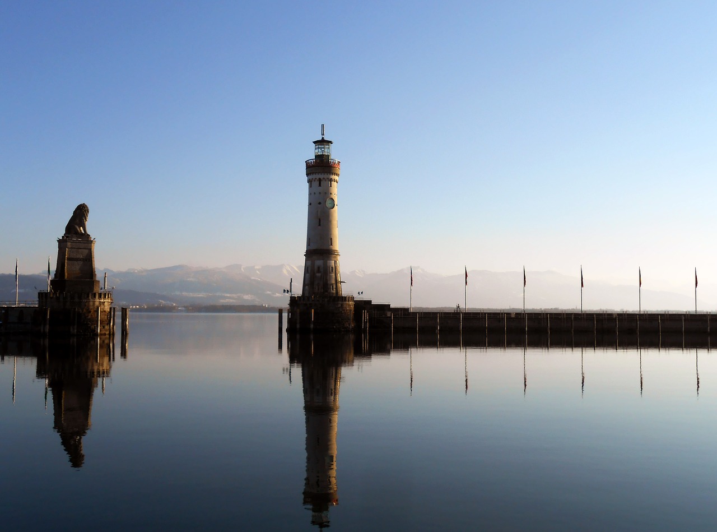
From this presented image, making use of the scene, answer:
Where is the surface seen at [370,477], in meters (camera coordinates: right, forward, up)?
(0.37, 19.20, -6.49)

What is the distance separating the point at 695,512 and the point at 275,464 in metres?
12.3

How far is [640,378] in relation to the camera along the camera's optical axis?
148 feet

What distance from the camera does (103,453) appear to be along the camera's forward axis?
21859 millimetres

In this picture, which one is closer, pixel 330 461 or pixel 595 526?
pixel 595 526

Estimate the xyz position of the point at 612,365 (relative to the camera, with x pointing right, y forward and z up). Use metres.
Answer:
(21.81, 53.69, -8.56)

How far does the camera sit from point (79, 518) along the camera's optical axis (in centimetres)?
1538

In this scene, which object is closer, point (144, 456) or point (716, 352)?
point (144, 456)

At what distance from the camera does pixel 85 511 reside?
15867 millimetres

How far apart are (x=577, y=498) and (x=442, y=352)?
48534mm

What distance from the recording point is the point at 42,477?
739 inches

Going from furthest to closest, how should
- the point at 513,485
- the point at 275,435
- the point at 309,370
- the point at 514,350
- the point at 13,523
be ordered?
the point at 514,350, the point at 309,370, the point at 275,435, the point at 513,485, the point at 13,523

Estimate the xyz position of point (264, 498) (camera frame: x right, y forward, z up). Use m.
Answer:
(-2.58, 17.06, -6.33)

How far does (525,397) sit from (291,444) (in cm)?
1708

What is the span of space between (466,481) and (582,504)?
341 centimetres

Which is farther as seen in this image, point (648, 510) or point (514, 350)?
point (514, 350)

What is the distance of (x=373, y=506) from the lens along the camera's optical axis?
16.5 metres

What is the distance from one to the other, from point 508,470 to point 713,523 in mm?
6034

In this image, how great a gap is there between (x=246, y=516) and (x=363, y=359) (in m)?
41.7

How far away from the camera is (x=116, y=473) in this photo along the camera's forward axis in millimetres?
19250

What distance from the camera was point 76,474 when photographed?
1911cm

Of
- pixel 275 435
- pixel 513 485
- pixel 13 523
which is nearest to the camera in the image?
pixel 13 523

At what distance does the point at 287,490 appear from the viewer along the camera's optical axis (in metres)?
17.8
